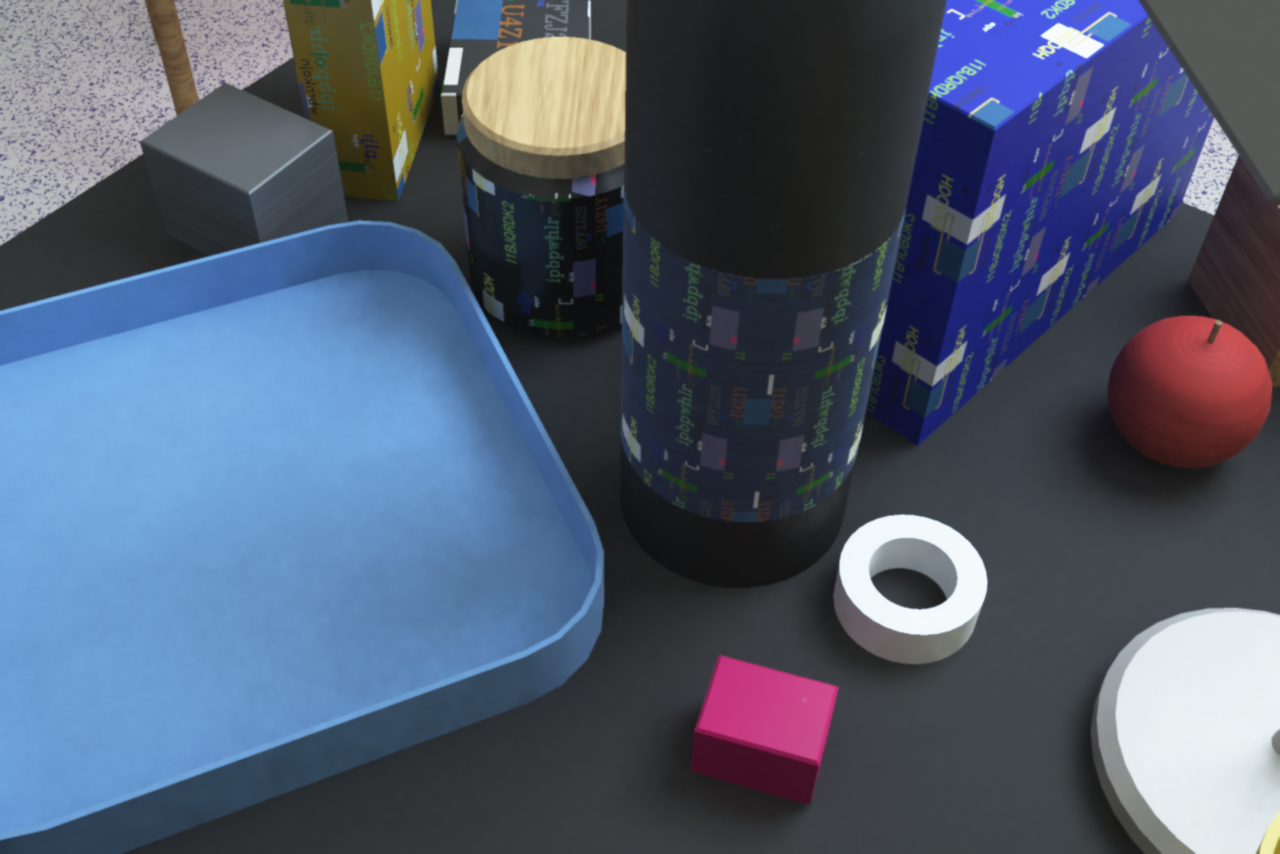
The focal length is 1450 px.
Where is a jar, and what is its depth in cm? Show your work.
Pixel: (546, 184)
Edge pixels: (538, 334), (542, 38)
Size in the image = √((542 - 538)² + (334 - 38)²) = 296 px
True size ≈ 12.1 cm
Depth = focal length · true size / size in the image = 1450 · 12.1 / 296 = 59.3 cm
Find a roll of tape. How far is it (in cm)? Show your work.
Pixel: (896, 622)
Edge pixels: (839, 566), (978, 612)
Size in the image = √((978 - 839)² + (612 - 566)²) = 146 px
True size ≈ 5.1 cm
Depth = focal length · true size / size in the image = 1450 · 5.1 / 146 = 50.7 cm
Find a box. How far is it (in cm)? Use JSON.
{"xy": [1026, 189], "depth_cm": 52.0}
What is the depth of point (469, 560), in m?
0.542
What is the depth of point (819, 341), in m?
0.447
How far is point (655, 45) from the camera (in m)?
0.386
